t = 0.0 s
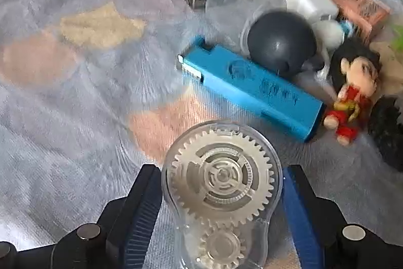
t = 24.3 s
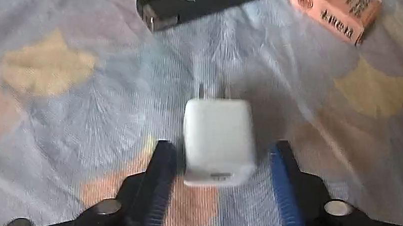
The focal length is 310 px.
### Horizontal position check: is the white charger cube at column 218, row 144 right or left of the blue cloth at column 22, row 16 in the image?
Right

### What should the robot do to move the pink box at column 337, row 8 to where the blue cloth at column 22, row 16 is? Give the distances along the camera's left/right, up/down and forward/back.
197mm to the left / 6mm down / 24mm back

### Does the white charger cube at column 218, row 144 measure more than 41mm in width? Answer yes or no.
No

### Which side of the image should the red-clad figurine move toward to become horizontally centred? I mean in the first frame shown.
Left

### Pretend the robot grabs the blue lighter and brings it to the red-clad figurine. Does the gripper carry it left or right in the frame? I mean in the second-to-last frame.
Right

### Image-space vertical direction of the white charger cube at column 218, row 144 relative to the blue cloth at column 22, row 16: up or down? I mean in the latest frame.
Down

